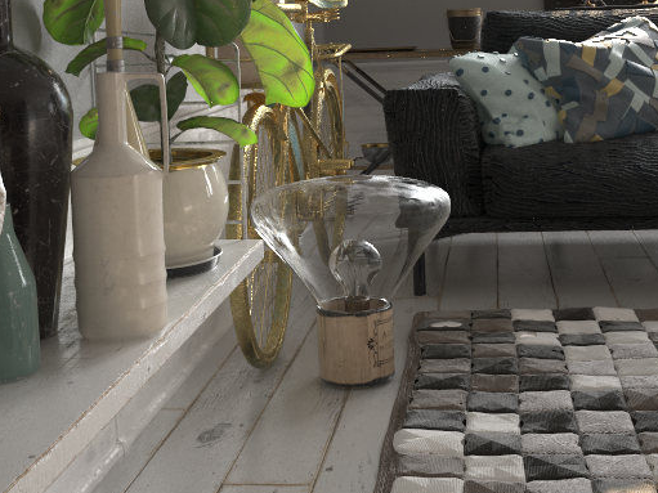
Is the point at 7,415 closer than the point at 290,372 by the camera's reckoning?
Yes

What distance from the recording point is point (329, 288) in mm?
2400

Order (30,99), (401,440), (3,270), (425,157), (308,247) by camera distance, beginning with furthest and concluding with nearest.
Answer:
1. (425,157)
2. (308,247)
3. (401,440)
4. (30,99)
5. (3,270)

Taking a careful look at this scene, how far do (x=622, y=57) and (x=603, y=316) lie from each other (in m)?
0.87

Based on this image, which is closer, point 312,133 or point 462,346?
point 462,346

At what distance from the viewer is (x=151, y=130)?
2369 mm

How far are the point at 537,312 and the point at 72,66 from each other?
155 centimetres

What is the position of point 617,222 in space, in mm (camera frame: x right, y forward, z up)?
(781, 3086, 67)

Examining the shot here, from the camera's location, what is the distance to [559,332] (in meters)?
2.76

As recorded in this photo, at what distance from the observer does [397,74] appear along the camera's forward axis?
476 centimetres

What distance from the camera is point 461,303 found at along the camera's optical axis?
10.3ft

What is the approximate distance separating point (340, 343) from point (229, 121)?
73 centimetres

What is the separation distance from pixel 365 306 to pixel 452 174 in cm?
84

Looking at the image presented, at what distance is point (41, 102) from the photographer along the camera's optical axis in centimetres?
139

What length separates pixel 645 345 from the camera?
102 inches

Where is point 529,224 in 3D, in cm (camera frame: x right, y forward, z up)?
(55, 312, 6)

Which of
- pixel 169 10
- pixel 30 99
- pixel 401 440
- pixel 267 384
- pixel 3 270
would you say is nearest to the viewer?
pixel 3 270

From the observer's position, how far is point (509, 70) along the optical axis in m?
3.28

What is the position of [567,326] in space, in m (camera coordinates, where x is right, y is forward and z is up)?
(0.58, 2.80, -0.19)

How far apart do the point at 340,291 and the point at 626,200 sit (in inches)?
40.5

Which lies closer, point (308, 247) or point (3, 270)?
point (3, 270)

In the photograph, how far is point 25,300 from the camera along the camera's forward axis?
131 centimetres

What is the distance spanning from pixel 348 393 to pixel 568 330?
0.63 meters
